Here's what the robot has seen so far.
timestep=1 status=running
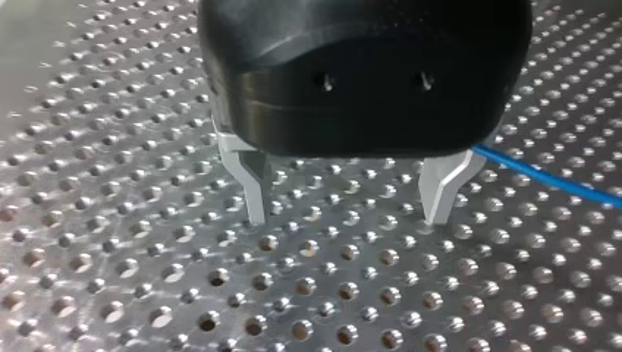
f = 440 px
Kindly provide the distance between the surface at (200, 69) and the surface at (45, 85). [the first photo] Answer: 86 millimeters.
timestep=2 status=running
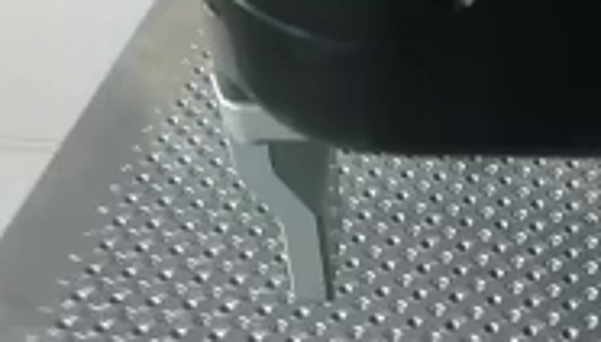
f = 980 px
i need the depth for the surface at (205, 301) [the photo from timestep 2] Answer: 530 millimeters.
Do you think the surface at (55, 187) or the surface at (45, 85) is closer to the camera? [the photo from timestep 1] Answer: The surface at (55, 187).
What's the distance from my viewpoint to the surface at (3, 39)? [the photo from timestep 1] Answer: 270 millimeters.
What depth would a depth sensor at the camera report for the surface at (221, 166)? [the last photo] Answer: 620 millimeters.
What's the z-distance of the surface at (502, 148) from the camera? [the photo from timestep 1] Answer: 273 millimeters.
